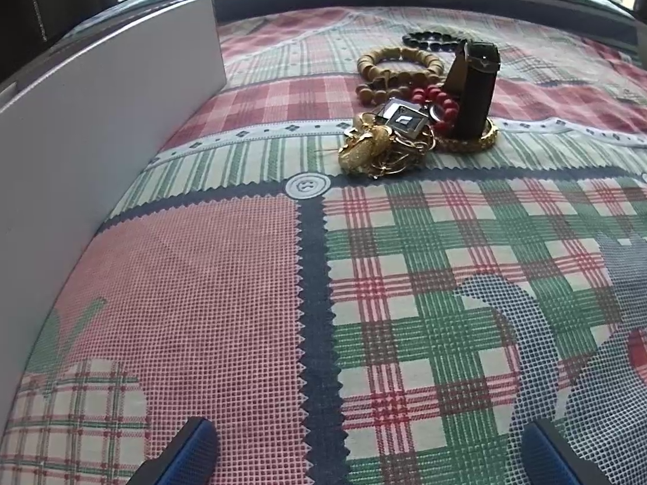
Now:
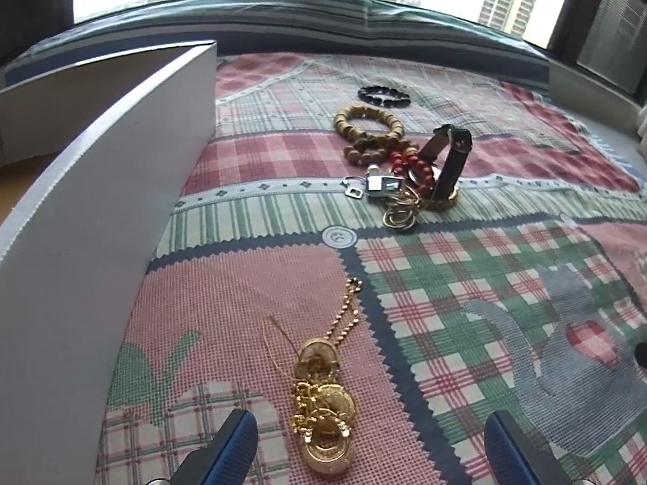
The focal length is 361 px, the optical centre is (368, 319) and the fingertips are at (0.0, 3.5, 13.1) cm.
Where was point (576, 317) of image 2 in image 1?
out of view
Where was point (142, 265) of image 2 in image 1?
[86, 227]
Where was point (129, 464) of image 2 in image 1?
[21, 432]
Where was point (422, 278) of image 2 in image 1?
[406, 239]
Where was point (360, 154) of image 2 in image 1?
[373, 92]
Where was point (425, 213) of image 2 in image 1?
[442, 157]
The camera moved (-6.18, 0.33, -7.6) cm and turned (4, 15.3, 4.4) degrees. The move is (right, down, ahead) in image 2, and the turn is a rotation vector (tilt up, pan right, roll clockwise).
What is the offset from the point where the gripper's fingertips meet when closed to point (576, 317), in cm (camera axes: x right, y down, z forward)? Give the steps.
Same point in image 1: out of view, so can't triangulate
Estimated depth ≈ 23.6 cm
Right of the camera ≈ 15.4 cm
Down from the camera ≈ -0.2 cm
From the fingertips = (right, down, depth) - fingertips = (15.4, -0.2, 23.6) - (0.0, 3.5, 13.1) = (15.4, -3.7, 10.5) cm
Is that point where the fingertips would close? no
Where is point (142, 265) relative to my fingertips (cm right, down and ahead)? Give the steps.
Same point in image 1: (86, 227)
Lens distortion: too large to triangulate
Estimated depth ≈ 18.4 cm
Right of the camera ≈ -13.6 cm
Down from the camera ≈ -3.3 cm
From the fingertips = (right, down, depth) - fingertips = (-13.6, -3.3, 18.4) - (0.0, 3.5, 13.1) = (-13.6, -6.8, 5.3) cm
Is that point where the fingertips would close? no
